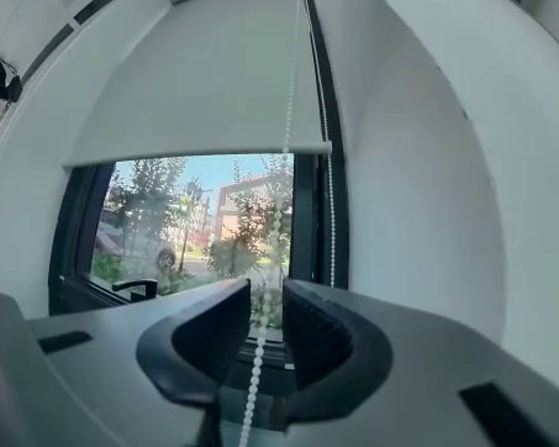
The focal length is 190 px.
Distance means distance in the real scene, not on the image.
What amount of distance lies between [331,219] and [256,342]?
0.830 feet

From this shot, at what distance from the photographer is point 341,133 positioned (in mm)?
290

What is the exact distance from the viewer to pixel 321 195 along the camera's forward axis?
1.034ft

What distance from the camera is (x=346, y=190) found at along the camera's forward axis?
275mm

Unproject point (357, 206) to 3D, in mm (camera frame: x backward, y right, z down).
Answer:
(-251, 108, -21)

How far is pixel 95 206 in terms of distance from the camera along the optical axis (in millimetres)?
434

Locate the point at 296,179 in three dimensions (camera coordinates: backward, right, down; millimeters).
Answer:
(-330, 32, -79)

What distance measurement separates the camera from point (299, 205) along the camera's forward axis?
0.32 metres

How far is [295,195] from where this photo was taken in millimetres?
325

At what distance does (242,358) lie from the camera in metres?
0.29

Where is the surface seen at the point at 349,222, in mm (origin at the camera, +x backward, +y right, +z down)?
(-266, 102, 1)

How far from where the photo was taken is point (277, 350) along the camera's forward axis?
300 millimetres

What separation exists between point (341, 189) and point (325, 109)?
0.518 feet

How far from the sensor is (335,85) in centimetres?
30.4
